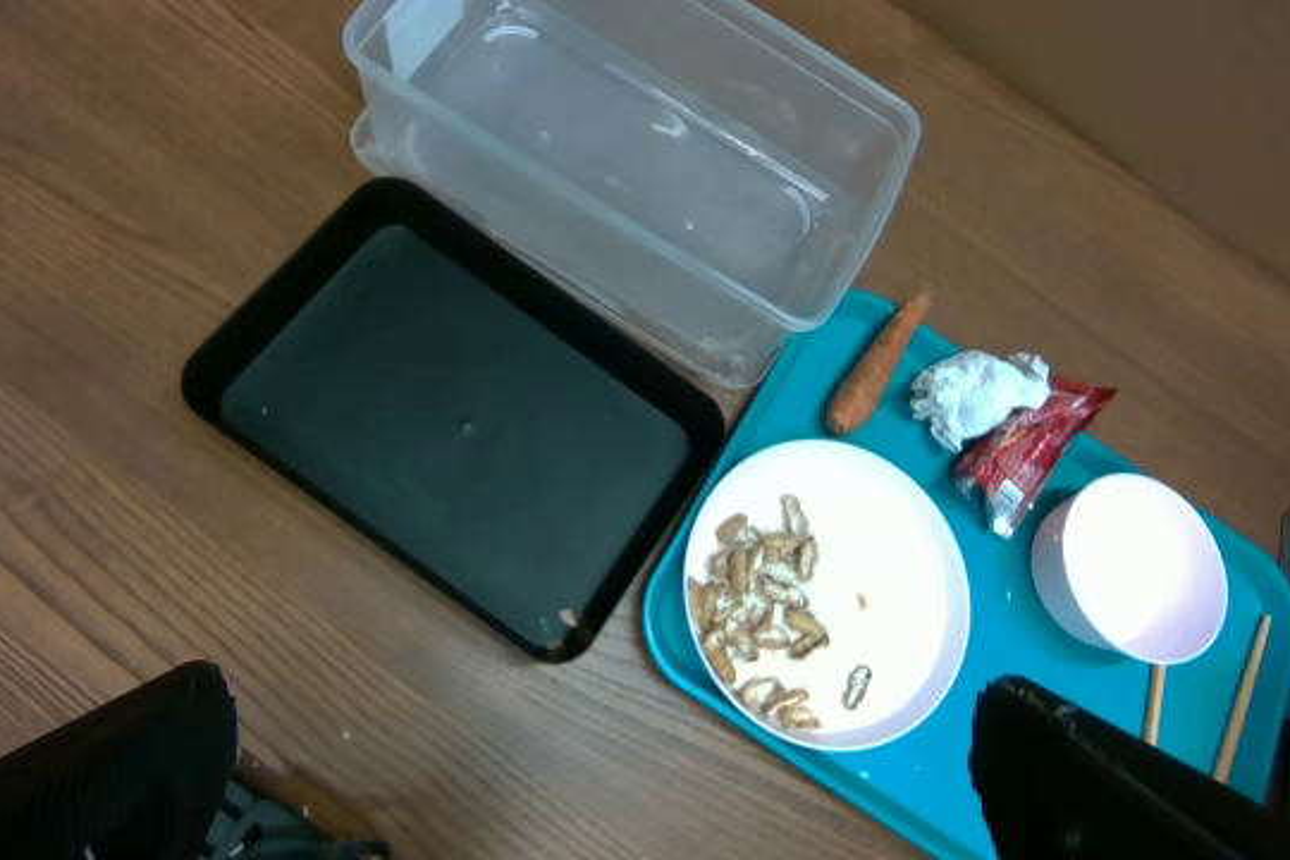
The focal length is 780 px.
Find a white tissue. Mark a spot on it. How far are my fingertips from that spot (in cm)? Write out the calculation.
Where the fingertips would meet: pixel (598, 707), depth ≈ 9.5 cm
White tissue: pixel (973, 385), depth ≈ 51.2 cm
Forward = object depth − fingertip depth = 51.2 − 9.5 = 41.7 cm
Right of the fingertips ≈ 24.4 cm
Down from the fingertips ≈ -6.5 cm
Straight-line distance = √(forward² + right² + down²) = √(41.7² + 24.4² + (-6.5)²) = 48.7 cm
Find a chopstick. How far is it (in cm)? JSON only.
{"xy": [1264, 624], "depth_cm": 54.4}
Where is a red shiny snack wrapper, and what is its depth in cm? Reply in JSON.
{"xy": [1011, 462], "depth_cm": 51.5}
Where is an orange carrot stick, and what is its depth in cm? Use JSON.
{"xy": [856, 402], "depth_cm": 50.6}
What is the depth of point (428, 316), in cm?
48.9
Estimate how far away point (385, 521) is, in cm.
45.0
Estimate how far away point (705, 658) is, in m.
0.45
